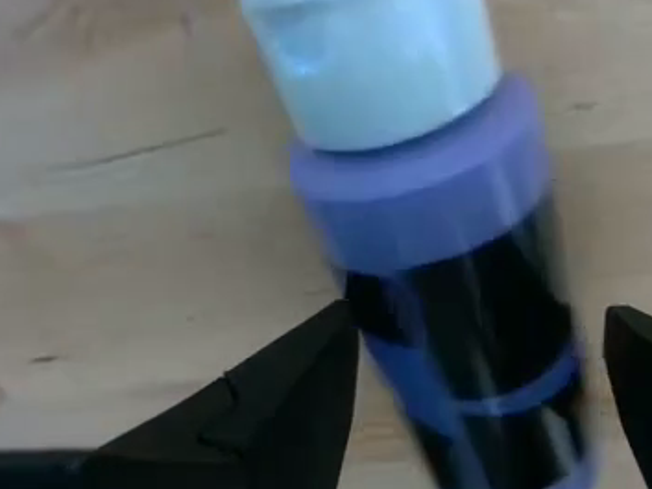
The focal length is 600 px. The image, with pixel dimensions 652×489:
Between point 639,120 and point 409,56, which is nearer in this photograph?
point 409,56

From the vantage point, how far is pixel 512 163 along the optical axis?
2.89 inches

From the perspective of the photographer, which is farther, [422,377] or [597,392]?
[597,392]

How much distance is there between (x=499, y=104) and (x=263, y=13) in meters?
0.031

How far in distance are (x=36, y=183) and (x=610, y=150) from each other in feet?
0.315

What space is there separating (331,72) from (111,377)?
9.2 centimetres

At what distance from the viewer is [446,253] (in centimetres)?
7.6

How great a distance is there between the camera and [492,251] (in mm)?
76

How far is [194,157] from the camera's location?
10.2 centimetres

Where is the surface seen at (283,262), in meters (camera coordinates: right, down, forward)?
(-0.007, 0.003, 0.113)

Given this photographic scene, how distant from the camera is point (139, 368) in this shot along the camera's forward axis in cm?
13.3

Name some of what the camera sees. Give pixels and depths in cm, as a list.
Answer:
- white cap (370,15): 6.6 cm
- purple paint bottle (451,281): 7.8 cm

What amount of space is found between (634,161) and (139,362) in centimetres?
10.5

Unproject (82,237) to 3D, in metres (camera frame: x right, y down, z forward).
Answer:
(-0.042, -0.001, 0.114)

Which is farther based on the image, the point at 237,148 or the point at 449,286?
the point at 237,148

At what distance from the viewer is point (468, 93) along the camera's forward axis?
0.073 metres

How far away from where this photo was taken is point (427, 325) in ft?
0.270

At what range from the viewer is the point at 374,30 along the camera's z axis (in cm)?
6.7
